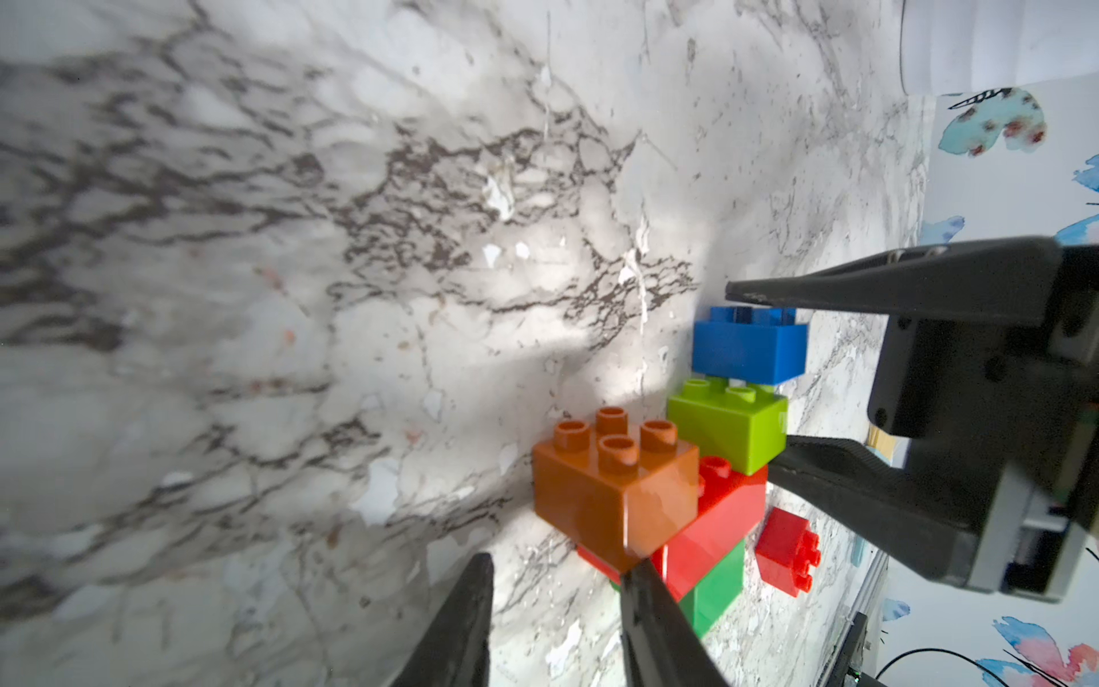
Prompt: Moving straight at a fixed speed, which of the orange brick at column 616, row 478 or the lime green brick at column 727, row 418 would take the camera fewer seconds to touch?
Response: the orange brick

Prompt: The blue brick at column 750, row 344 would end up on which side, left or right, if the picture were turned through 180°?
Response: left

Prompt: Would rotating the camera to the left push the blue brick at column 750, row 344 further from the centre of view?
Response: yes

